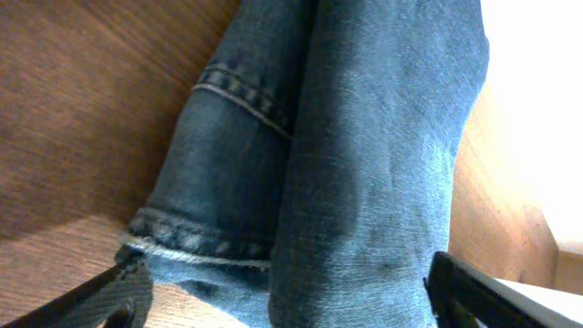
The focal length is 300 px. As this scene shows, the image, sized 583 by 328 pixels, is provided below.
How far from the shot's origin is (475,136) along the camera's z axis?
36.8 centimetres

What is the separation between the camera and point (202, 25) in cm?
13.1

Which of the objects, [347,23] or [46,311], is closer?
[46,311]

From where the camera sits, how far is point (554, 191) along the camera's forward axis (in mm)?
639

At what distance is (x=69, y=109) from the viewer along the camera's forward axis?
0.101 m

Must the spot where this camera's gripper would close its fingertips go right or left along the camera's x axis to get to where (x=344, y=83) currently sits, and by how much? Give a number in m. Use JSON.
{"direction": "right", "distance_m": 0.021}

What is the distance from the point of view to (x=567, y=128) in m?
0.444

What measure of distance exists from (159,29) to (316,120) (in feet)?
0.244

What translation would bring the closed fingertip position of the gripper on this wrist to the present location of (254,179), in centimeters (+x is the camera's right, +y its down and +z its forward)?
(-1.4, -2.8, 1.9)

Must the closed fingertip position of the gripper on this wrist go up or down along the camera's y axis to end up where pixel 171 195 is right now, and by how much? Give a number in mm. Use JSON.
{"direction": "up", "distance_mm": 23}

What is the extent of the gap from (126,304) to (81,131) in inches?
2.44

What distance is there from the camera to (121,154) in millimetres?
112

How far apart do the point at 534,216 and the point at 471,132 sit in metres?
0.449

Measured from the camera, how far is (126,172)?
4.45 inches

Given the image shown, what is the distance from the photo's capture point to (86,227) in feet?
0.346

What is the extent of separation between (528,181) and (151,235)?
0.719m

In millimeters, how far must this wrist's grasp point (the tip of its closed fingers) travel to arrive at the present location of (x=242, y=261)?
21

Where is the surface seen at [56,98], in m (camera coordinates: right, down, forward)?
(-0.079, -0.022, 0.098)

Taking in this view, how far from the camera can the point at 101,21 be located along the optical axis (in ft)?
0.347

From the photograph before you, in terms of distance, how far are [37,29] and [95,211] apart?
63 millimetres

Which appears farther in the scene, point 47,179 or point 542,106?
point 542,106

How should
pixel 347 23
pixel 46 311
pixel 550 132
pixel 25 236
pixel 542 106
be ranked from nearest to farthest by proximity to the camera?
pixel 46 311 < pixel 25 236 < pixel 347 23 < pixel 542 106 < pixel 550 132

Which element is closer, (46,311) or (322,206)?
(46,311)

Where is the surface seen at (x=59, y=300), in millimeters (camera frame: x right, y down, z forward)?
(-52, 30, 65)

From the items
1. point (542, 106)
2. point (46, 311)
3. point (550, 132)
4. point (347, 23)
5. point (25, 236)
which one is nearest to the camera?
point (46, 311)

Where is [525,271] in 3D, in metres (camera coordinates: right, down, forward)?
(0.477, 0.220, 0.600)
